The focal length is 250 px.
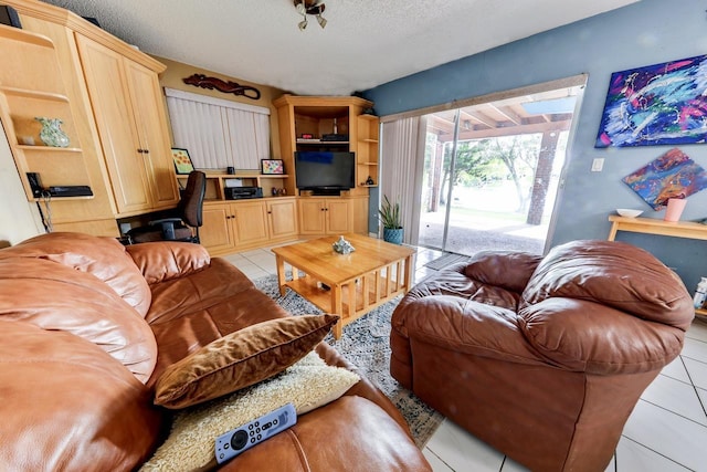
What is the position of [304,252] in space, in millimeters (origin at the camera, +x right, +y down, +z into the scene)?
(-398, 134, 2021)

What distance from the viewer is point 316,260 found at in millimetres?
1859

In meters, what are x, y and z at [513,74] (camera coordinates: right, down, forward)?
(1.66, -1.68, 2.60)

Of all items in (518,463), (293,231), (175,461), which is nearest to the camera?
(175,461)

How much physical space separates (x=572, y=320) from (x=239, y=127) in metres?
4.08

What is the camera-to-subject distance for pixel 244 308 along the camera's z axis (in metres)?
1.28

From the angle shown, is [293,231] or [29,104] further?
[293,231]

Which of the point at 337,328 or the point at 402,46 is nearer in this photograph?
the point at 337,328

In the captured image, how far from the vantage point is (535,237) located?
353cm

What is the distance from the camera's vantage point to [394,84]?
3600 mm

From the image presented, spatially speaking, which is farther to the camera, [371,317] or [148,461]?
[371,317]

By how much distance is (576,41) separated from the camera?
7.29 feet

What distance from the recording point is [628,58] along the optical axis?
2.02 m

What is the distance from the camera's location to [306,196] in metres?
4.09

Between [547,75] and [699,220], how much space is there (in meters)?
1.69

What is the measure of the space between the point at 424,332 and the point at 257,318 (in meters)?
0.77

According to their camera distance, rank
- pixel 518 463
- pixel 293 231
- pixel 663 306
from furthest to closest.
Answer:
pixel 293 231 > pixel 518 463 > pixel 663 306

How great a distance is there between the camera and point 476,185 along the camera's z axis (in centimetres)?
360

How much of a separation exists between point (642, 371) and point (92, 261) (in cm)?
198

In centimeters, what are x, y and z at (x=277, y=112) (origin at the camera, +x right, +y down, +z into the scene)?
(-119, -195, 394)

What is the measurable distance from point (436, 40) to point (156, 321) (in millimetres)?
3246

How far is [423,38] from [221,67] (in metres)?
2.46

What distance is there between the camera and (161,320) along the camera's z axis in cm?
122
